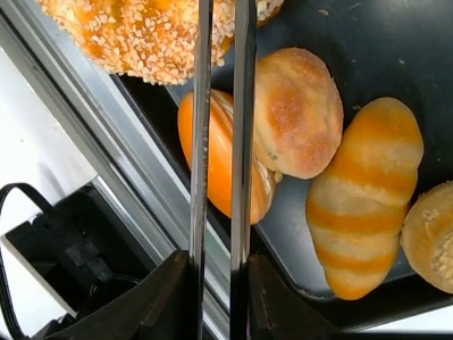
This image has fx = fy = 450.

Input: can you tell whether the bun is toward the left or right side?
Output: right
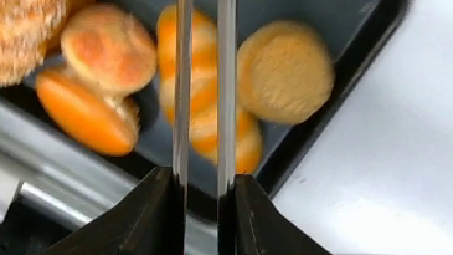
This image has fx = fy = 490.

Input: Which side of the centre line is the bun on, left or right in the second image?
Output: left
